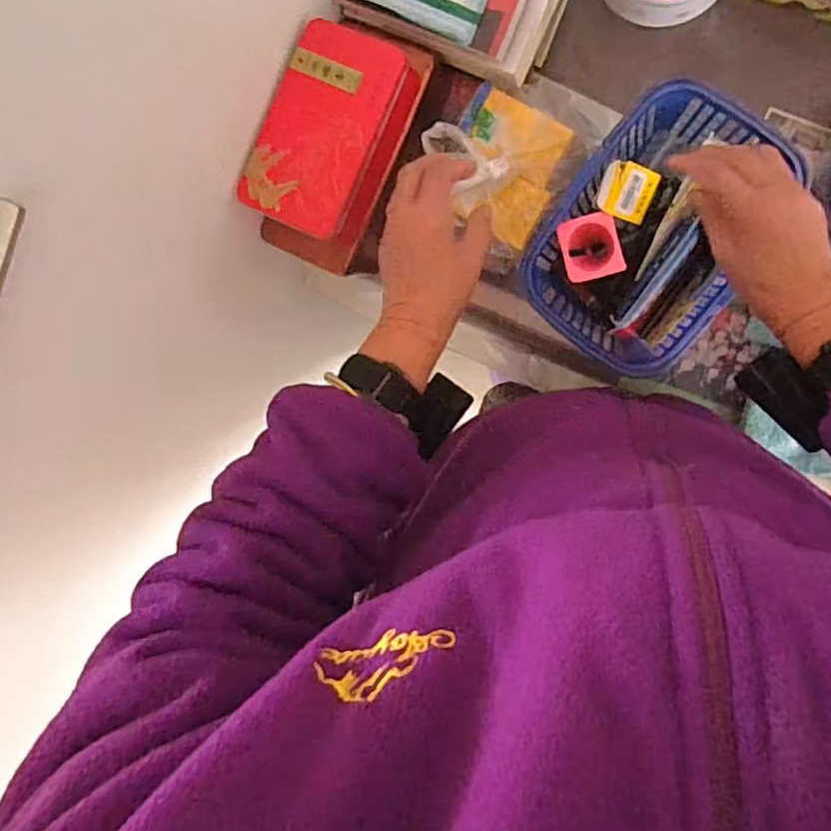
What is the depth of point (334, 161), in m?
0.49
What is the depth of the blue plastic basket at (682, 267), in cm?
53.0
